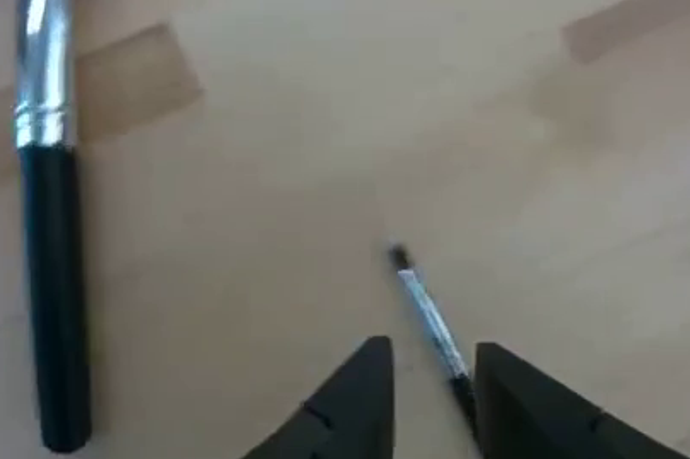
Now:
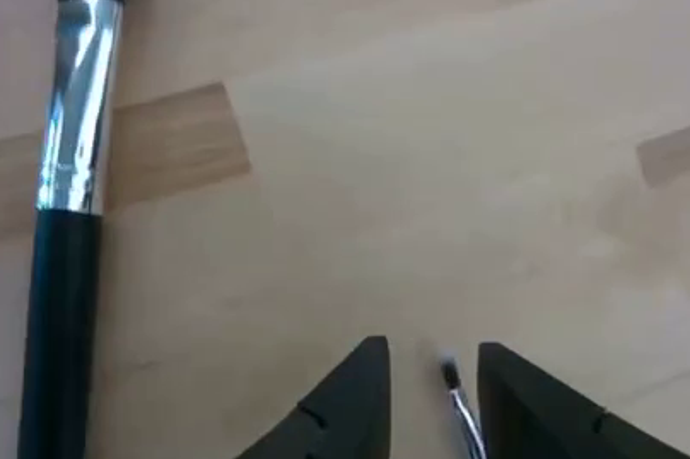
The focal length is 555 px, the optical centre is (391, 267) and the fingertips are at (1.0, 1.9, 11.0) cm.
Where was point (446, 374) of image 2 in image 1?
[395, 256]
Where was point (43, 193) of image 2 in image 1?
[22, 136]
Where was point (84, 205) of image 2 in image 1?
[59, 142]
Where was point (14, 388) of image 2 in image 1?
[19, 309]
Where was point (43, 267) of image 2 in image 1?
[30, 197]
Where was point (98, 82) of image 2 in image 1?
[57, 31]
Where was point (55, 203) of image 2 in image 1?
[33, 142]
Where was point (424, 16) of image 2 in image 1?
out of view
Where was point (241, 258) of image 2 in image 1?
[204, 177]
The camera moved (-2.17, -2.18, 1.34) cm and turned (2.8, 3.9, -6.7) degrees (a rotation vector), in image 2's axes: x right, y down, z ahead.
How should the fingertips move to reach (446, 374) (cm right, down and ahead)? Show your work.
Match in image 1: (395, 256)
Lens distortion: small
Without the rotation = (395, 256) rotated by (-2.8, -3.9, 6.7) degrees = (357, 281)
Shift in y = 281 - 374 = -93 px
Pixels from centre = 281 - 267 = 14 px
Depth = (focal length * move down - pixels from centre * move ahead) / shift = (555 * (-2.18) - 14 * 1.34) / (-93) = (-1209.9 - 18.76) / (-93) = -1228.66 / (-93) = 13.2 cm
Right of the camera = (x - centre x) * depth / focal length = (446 - 391) * 13.2 / 555 = 1.3 cm
Down from the camera = (y - centre y) * depth / focal length = (374 - 267) * 13.2 / 555 = 2.5 cm
Offset = (right, down, depth) - fingertips = (1.3, 2.5, 13.2) - (1.0, 1.9, 11.0) = (0.3, 0.6, 2.2) cm
Would the fingertips close on that exact spot? no
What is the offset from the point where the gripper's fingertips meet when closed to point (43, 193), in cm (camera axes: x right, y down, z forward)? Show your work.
Match in image 1: (22, 136)
Lens distortion: small
Without the rotation = (22, 136) rotated by (-2.8, -3.9, 6.7) degrees = (-13, 113)
Shift in y = 113 - 193 = -80 px
Pixels from centre = 113 - 267 = -154 px
Depth = (focal length * move down - pixels from centre * move ahead) / shift = (555 * (-2.18) - (-154) * 1.34) / (-80) = (-1209.9 - (-206.36)) / (-80) = -1003.54 / (-80) = 12.5 cm
Right of the camera = (x - centre x) * depth / focal length = (43 - 391) * 12.5 / 555 = -7.8 cm
Down from the camera = (y - centre y) * depth / focal length = (193 - 267) * 12.5 / 555 = -1.7 cm
Offset = (right, down, depth) - fingertips = (-7.8, -1.7, 12.5) - (1.0, 1.9, 11.0) = (-8.8, -3.6, 1.5) cm
Would the fingertips close on that exact spot? no
